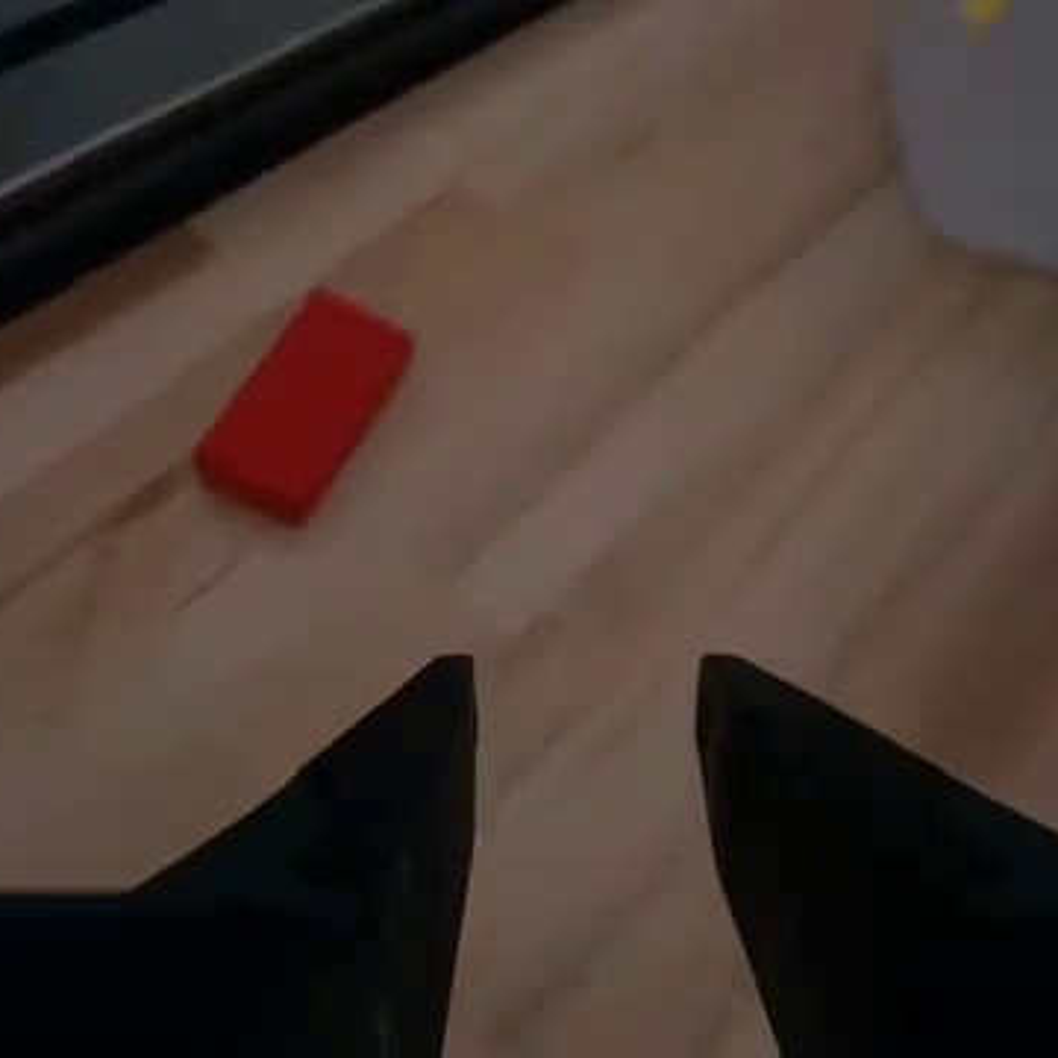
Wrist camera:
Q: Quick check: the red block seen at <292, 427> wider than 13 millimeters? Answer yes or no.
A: yes
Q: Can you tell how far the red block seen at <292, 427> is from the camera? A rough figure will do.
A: around 242 millimeters
